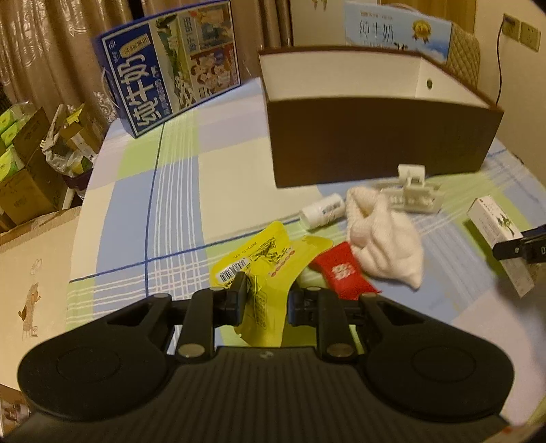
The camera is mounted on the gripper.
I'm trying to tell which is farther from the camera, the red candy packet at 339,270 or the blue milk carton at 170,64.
The blue milk carton is deeper.

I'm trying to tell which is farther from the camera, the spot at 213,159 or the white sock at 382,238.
The spot at 213,159 is deeper.

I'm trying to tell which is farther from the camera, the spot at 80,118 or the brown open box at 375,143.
The spot at 80,118 is deeper.

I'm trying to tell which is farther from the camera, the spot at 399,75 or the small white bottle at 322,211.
The spot at 399,75 is deeper.

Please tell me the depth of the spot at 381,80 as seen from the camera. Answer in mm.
The spot at 381,80 sits about 427 millimeters away.

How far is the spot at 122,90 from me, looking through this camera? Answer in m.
About 0.365 meters.

